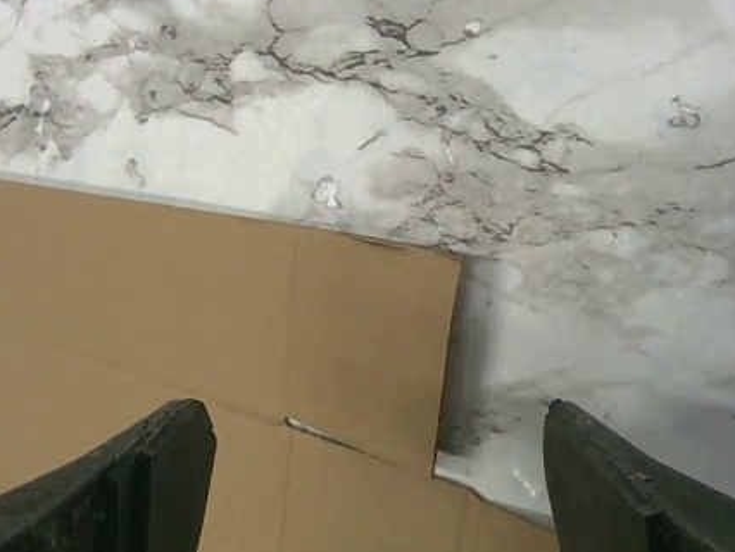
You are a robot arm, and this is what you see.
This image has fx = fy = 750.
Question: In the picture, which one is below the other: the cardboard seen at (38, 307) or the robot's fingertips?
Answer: The robot's fingertips.

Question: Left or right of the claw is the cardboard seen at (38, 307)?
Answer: Left.

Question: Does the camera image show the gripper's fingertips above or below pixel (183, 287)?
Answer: Below.

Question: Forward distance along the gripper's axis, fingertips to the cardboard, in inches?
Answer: Approximately 4.4 inches.

